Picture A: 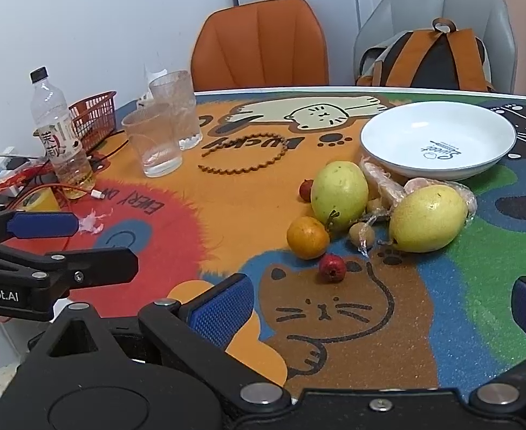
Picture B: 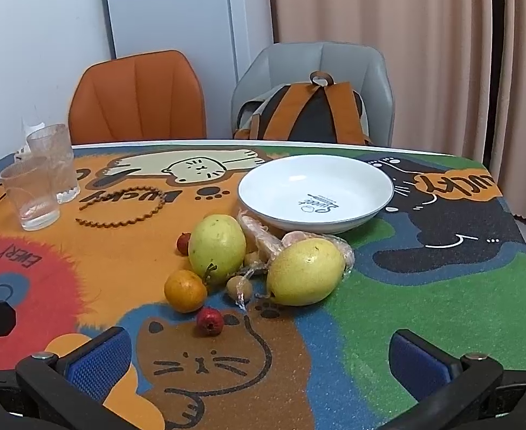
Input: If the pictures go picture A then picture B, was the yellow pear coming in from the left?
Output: No
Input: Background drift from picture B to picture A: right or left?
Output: Right
